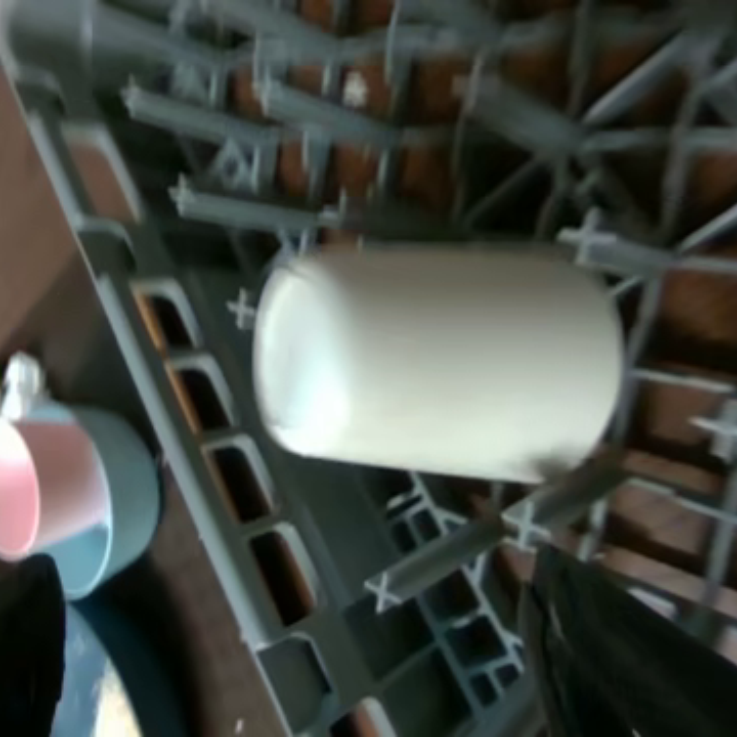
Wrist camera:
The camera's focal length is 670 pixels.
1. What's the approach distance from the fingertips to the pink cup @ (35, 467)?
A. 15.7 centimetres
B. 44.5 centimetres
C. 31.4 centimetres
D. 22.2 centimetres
D
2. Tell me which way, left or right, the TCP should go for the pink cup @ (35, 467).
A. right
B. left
B
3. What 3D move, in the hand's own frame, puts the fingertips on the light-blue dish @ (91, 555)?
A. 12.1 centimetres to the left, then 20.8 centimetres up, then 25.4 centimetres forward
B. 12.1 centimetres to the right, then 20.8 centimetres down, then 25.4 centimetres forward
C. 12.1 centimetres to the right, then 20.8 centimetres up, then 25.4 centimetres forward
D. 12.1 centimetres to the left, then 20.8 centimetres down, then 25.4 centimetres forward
D
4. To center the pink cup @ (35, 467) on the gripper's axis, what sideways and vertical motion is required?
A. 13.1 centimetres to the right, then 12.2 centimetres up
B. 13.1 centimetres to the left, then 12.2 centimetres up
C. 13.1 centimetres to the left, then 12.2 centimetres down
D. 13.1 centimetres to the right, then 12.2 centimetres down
C
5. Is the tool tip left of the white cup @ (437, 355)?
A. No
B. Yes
B
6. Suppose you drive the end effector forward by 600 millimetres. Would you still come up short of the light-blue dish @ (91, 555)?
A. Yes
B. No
B
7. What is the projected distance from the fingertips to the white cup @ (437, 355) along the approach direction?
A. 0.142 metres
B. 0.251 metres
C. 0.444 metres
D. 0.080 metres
D
